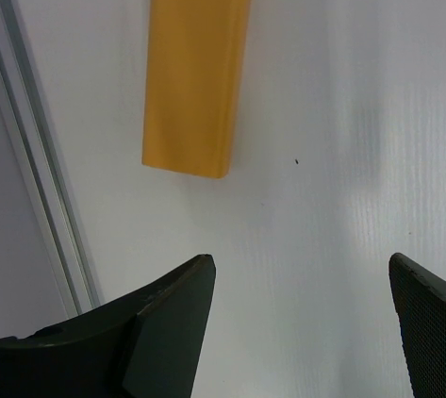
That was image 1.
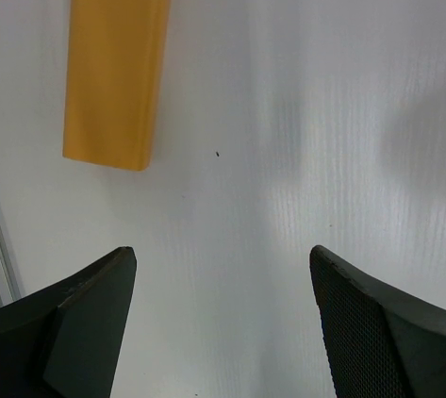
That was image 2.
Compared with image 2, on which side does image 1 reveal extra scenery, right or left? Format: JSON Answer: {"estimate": "left"}
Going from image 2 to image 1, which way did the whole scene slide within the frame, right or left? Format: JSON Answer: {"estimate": "right"}
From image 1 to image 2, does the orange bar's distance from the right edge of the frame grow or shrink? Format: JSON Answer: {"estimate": "grow"}
